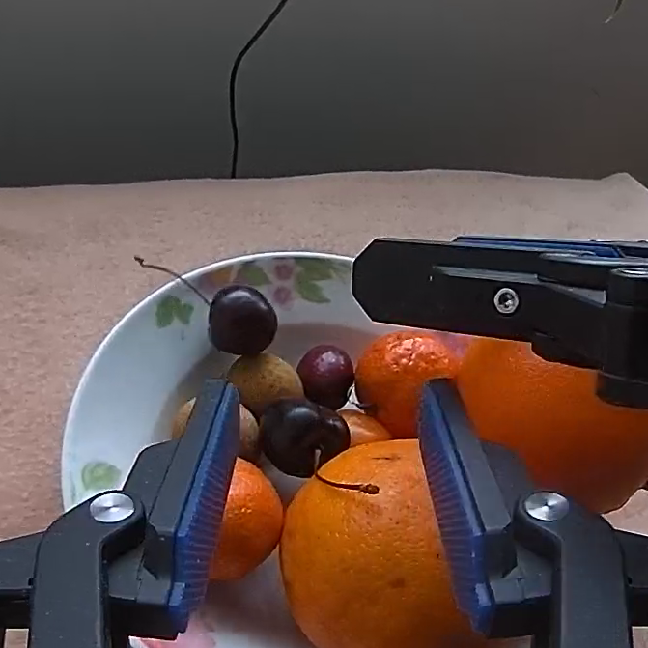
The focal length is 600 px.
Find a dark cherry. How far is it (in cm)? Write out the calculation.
Pixel: (241, 322)
Opposite edges: (243, 285), (243, 354)
Size in the image = 354 − 285 = 69 px
Physical size ≈ 2.3 cm
Distance from the camera = focal length × physical size / size in the image = 600 × 2.3 / 69 = 20.0 cm
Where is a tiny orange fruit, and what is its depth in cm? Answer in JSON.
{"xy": [252, 518], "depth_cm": 13.8}
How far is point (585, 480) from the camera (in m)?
0.15
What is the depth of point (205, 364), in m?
0.20
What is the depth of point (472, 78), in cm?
50.5
